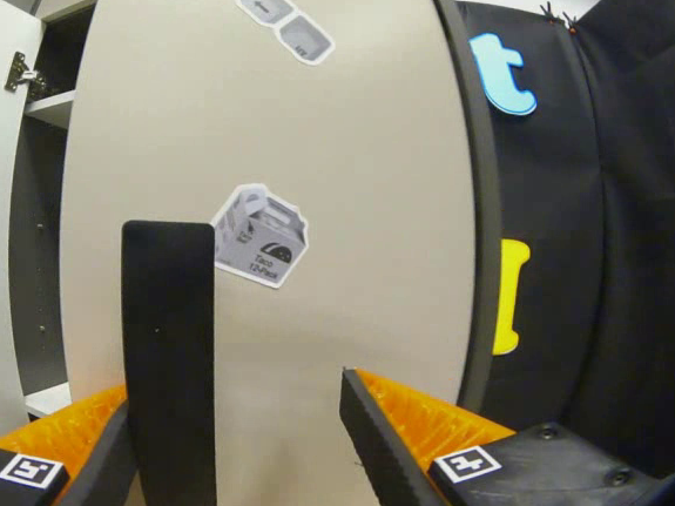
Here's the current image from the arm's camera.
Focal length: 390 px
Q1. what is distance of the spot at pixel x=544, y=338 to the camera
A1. 80 centimetres.

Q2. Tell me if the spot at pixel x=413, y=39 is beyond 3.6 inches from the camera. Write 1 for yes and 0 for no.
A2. 1

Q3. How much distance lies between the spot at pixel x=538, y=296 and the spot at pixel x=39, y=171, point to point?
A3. 101 centimetres.

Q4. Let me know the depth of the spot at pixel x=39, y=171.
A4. 36 centimetres.

